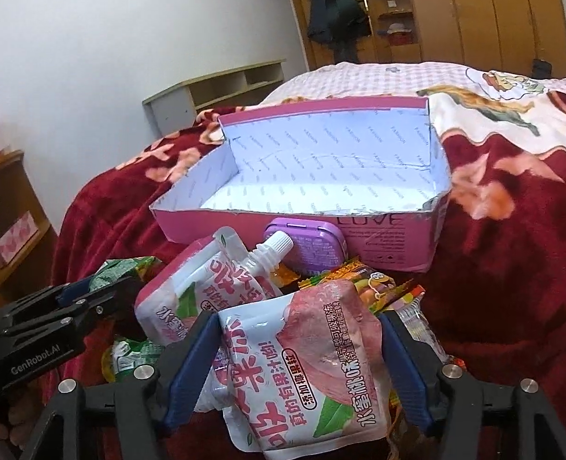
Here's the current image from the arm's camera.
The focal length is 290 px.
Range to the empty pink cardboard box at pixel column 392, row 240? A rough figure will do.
In camera coordinates, the empty pink cardboard box at pixel column 392, row 240 has a depth of 181 mm.
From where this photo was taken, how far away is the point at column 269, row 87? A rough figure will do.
From the lens, the point at column 269, row 87 is about 2081 mm away.
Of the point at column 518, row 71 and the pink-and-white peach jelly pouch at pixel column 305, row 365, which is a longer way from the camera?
Ranking the point at column 518, row 71 and the pink-and-white peach jelly pouch at pixel column 305, row 365 by depth, the farther comes out as the point at column 518, row 71.
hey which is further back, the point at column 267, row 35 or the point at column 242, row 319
Of the point at column 267, row 35 and the point at column 242, row 319, the one with the larger depth is the point at column 267, row 35.
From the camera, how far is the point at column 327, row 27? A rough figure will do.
From the lens, the point at column 327, row 27 is about 2609 mm away.
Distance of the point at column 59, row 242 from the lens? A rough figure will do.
The camera is separated from the point at column 59, row 242 by 367 mm.
